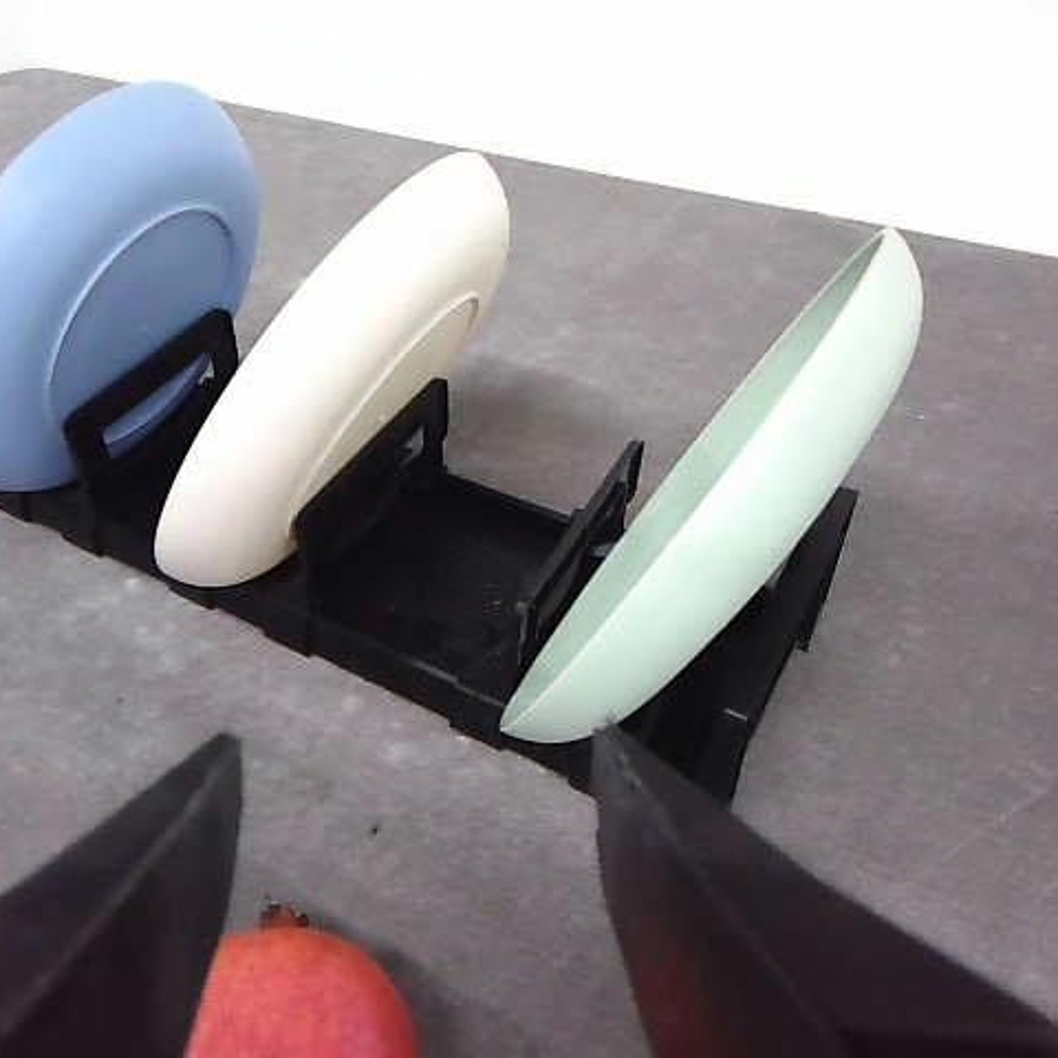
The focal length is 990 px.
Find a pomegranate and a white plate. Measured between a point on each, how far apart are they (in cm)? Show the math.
Pomegranate: pixel (298, 995), depth ≈ 25.5 cm
White plate: pixel (331, 400), depth ≈ 32.4 cm
Gap in the image plane ≈ 16.1 cm
Depth gap = 32.4 - 25.5 = 6.9 cm
Distance = sqrt(gap in the image plane^2 + depth gap^2) = sqrt(16.1^2 + 6.9^2) = 17.5 cm
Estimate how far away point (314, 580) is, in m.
0.40
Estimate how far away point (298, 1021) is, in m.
0.25
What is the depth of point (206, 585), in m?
0.38
